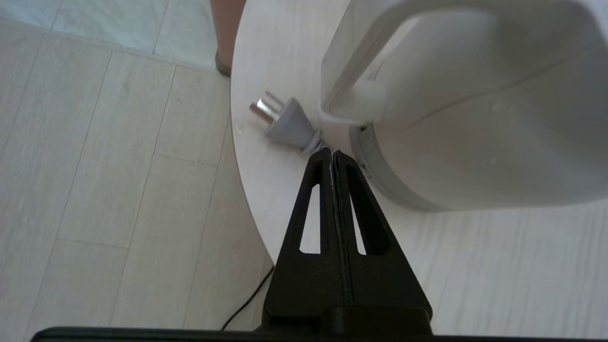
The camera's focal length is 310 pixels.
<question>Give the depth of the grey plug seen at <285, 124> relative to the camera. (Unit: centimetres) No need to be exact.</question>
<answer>approx. 24 cm</answer>
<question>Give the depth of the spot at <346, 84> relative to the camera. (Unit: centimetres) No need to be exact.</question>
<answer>approx. 16 cm</answer>
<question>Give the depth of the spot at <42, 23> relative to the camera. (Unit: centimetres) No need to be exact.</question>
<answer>approx. 97 cm</answer>
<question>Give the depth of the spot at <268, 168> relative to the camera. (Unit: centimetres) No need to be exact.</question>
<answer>approx. 26 cm</answer>
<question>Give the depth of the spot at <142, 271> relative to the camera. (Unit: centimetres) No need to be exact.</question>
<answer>approx. 93 cm</answer>
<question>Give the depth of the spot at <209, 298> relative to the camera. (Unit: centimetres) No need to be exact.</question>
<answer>approx. 95 cm</answer>
